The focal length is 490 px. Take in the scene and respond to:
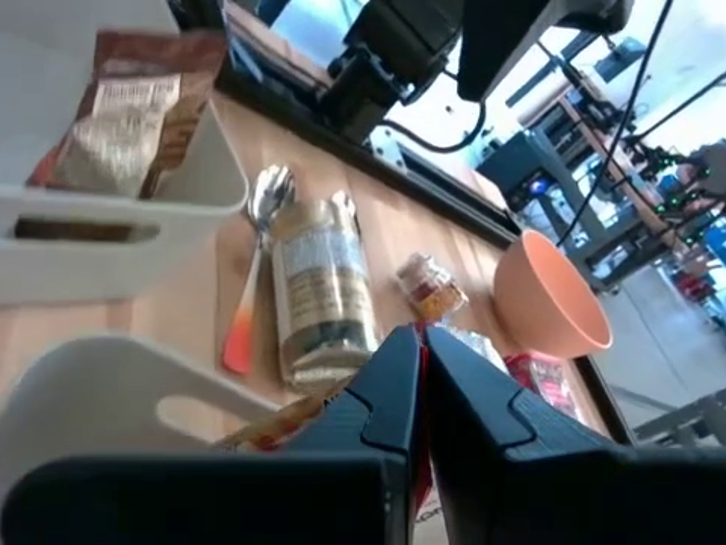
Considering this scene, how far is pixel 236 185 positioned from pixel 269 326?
101mm

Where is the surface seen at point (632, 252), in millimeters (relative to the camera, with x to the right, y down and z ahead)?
(1784, -134, 3181)

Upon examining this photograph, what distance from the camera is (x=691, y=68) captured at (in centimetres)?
367.5

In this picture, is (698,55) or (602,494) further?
(698,55)

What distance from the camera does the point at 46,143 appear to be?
26.5cm

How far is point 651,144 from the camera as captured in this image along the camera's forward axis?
3611 millimetres

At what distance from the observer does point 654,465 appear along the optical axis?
0.04 metres

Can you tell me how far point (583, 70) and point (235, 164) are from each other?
413.2 cm

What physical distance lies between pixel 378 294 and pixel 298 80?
0.23 metres

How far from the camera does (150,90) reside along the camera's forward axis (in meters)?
0.18

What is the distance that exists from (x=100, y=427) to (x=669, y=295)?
4600mm

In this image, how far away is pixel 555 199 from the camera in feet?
11.34

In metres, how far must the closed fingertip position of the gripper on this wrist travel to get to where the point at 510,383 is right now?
0.03

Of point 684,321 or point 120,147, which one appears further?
point 684,321

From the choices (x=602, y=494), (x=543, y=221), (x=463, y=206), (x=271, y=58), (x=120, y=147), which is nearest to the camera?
(x=602, y=494)

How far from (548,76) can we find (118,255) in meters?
4.28

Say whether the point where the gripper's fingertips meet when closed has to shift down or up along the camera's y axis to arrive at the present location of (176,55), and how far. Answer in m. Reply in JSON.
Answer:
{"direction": "up", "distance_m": 0.098}

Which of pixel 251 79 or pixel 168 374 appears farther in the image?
pixel 251 79

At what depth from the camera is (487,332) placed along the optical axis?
0.50m

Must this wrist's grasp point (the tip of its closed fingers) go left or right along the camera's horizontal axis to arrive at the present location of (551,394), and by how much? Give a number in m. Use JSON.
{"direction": "right", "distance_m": 0.144}

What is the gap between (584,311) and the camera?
0.55 meters

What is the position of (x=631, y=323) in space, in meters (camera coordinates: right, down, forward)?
(2.148, 0.406, 3.856)

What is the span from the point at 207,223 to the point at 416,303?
236 millimetres

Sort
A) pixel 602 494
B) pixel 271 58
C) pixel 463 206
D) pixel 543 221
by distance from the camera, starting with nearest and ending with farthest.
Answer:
pixel 602 494 → pixel 271 58 → pixel 463 206 → pixel 543 221

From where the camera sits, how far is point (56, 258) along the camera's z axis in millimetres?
189

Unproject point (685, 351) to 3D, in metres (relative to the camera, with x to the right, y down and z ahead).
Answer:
(2.548, 0.627, 3.777)

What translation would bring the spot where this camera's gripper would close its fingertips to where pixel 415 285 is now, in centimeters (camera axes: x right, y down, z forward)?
(2.9, -0.7, 30.4)
